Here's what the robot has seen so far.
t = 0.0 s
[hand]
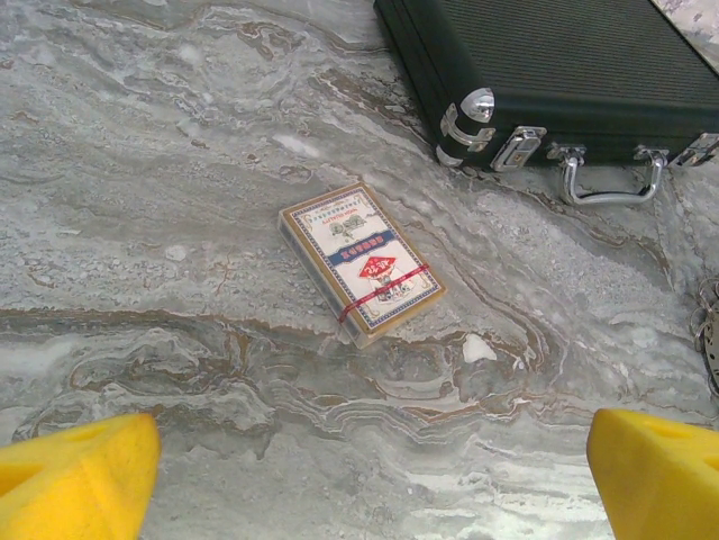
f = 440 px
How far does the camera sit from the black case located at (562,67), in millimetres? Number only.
326

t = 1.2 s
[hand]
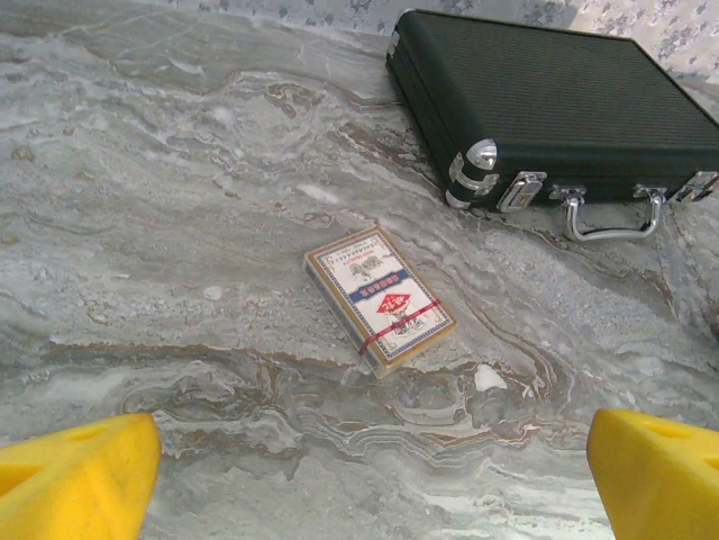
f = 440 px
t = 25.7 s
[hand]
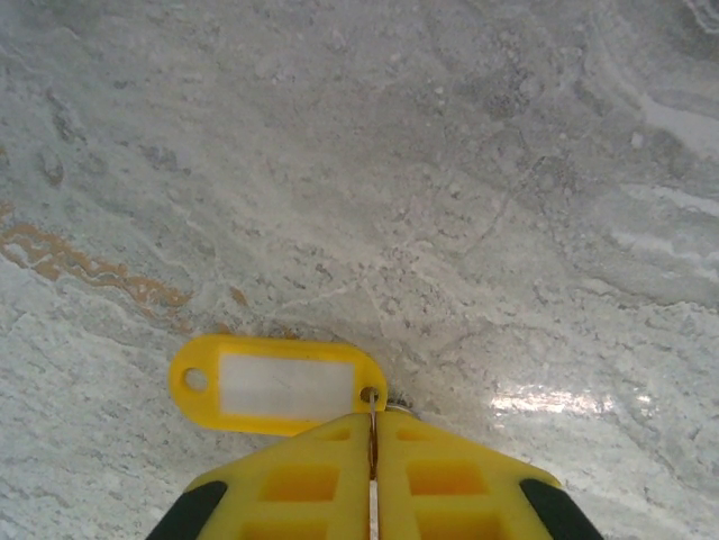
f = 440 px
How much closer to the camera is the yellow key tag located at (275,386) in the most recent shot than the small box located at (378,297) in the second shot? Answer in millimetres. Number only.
173

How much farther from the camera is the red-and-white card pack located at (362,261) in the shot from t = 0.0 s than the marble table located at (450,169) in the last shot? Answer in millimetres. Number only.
157

